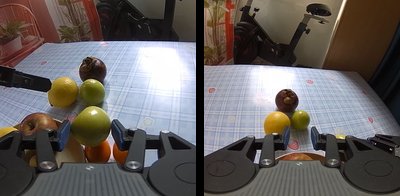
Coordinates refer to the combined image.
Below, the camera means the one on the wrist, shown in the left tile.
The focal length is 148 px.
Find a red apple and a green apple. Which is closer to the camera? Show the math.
Red apple: pixel (37, 123), depth: about 19.7 cm
Green apple: pixel (91, 126), depth: about 13.0 cm
Depths: 13.0 < 19.7
Closer to the camera: green apple
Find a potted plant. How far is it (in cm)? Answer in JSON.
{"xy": [10, 35], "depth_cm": 82.9}
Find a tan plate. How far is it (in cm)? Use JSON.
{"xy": [71, 151], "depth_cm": 20.2}
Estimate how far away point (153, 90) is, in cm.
26.5
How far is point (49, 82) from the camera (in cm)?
19.3
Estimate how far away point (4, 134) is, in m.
0.204
